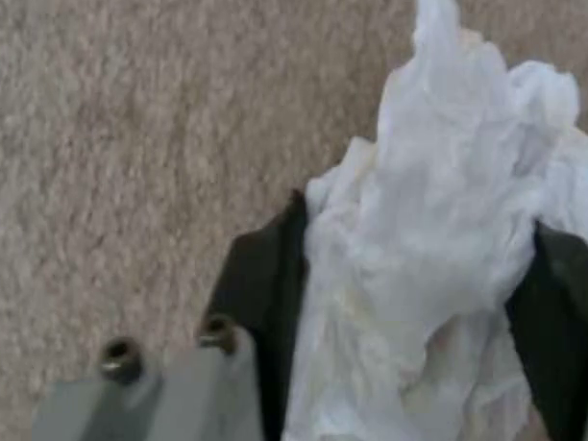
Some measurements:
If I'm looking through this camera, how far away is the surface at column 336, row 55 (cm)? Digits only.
13.1
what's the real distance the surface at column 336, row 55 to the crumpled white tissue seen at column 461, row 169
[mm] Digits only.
46
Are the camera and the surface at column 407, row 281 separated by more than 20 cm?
No.
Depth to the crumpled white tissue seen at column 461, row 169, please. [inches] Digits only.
4.1
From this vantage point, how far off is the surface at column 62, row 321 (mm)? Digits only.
137
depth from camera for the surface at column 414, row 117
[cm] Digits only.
10.7
